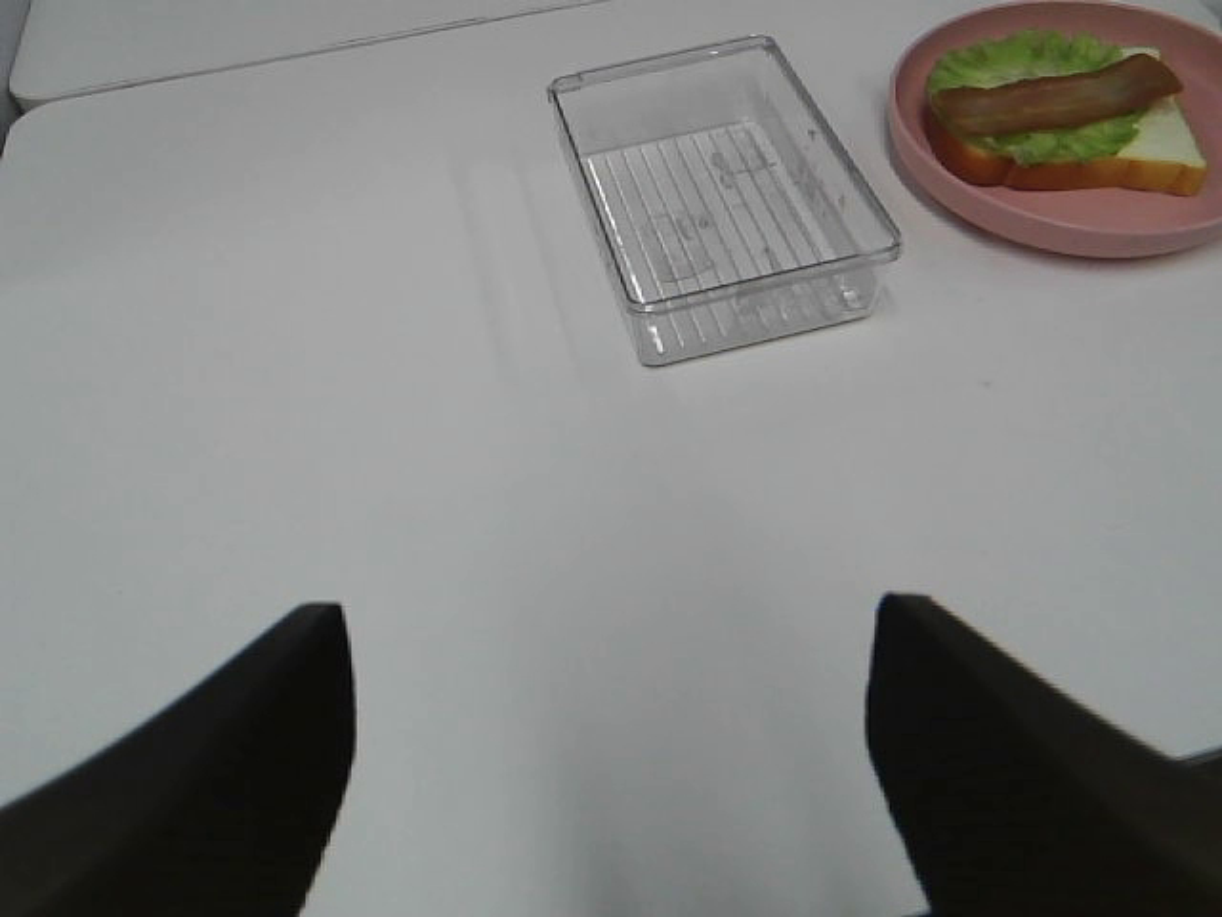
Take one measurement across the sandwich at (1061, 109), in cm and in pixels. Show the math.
Actual span ≈ 13.6 cm
Endpoints: (926, 106), (1182, 113)
Span in the image = √((1182 − 926)² + (113 − 106)²) = 256 px
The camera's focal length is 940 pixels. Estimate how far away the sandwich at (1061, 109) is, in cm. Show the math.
Depth = focal length × actual span / span in the image = 940 × 13.6 / 256 = 49.9 cm
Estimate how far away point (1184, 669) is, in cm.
35.6
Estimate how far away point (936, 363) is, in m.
0.455
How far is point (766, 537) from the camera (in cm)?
40.2
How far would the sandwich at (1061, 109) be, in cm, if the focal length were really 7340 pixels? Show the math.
Depth = focal length × actual span / span in the image = 7340 × 13.6 / 256 = 389.9 cm
